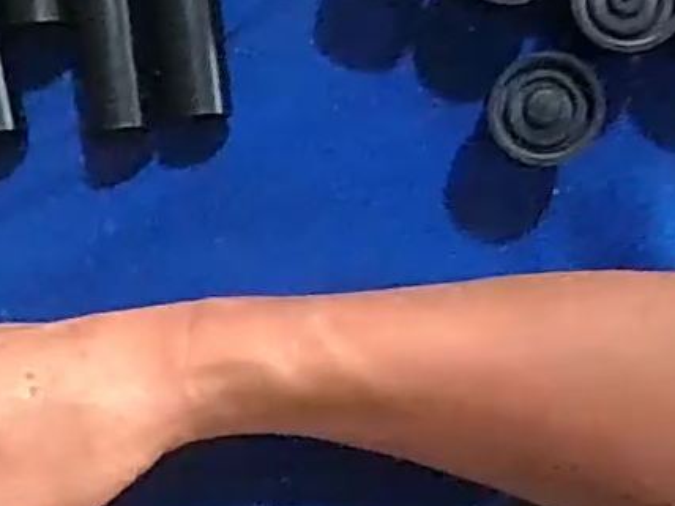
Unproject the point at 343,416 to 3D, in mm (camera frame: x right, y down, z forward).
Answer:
(1, 50, 271)

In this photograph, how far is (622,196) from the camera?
320 mm

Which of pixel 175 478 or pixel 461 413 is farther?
pixel 175 478

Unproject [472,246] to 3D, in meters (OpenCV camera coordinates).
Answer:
(0.048, -0.002, 0.323)

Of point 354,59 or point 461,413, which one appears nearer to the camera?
point 461,413

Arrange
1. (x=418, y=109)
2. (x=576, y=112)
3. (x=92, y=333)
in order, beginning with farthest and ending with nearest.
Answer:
(x=418, y=109), (x=576, y=112), (x=92, y=333)

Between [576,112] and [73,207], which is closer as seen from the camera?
[576,112]

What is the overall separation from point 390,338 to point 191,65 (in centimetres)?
12.0

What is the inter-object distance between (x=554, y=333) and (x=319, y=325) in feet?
0.228

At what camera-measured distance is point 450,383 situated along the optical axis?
0.870ft

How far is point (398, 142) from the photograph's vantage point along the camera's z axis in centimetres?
32.2

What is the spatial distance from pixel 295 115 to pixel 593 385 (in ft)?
0.453

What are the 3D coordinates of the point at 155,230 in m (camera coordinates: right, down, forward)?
(-0.068, -0.008, 0.322)

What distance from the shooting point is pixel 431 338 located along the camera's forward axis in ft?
0.876

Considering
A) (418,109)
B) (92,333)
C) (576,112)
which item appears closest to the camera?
(92,333)

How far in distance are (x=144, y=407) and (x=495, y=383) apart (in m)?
0.104

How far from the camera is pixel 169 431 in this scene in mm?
262

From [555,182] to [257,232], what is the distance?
107 mm

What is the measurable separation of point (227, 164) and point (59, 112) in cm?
6.6

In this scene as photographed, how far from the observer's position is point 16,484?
244 millimetres

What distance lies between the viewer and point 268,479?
332 mm

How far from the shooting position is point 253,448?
33.2 centimetres

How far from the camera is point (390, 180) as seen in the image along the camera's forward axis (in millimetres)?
323
